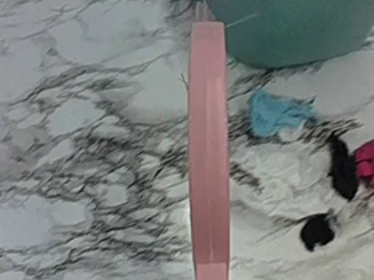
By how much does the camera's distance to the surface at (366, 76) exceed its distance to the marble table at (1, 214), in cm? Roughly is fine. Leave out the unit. 10
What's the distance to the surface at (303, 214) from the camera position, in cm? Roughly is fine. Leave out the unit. 37
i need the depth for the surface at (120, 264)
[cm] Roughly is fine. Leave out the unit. 36
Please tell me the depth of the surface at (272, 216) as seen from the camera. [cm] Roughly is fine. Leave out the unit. 38
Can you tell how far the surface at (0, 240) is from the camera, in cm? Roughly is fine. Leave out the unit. 37
